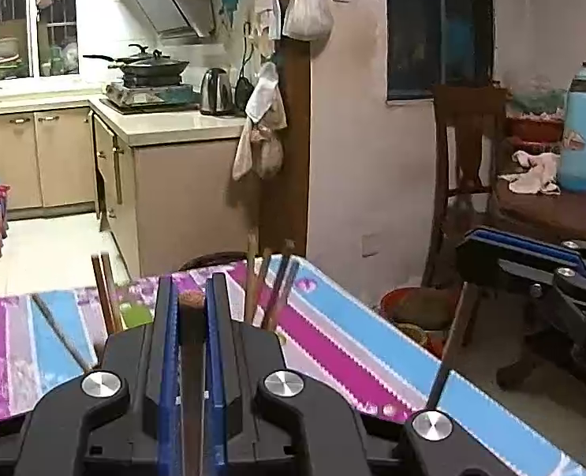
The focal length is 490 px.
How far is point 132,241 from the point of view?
197.9cm

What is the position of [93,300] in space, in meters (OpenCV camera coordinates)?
(-0.302, 0.103, 0.702)

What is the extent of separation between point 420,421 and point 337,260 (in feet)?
6.121

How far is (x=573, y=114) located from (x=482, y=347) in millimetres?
979

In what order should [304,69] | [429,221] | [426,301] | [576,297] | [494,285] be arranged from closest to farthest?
[576,297] → [494,285] → [304,69] → [426,301] → [429,221]

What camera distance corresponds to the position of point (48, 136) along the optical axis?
2.760m

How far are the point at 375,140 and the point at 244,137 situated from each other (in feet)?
1.670

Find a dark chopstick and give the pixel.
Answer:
(192, 445)

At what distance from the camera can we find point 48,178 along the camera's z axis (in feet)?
9.443

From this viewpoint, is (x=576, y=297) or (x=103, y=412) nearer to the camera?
(x=103, y=412)

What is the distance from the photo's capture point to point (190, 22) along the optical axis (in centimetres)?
214.9

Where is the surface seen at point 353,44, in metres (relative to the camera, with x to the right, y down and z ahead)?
(0.239, -0.679, 1.646)

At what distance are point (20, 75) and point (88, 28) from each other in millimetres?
624

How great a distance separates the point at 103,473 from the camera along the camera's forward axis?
66 mm

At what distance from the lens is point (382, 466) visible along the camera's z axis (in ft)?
0.243

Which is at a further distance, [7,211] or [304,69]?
[7,211]

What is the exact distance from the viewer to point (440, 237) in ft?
6.888

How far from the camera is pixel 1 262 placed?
2.312m
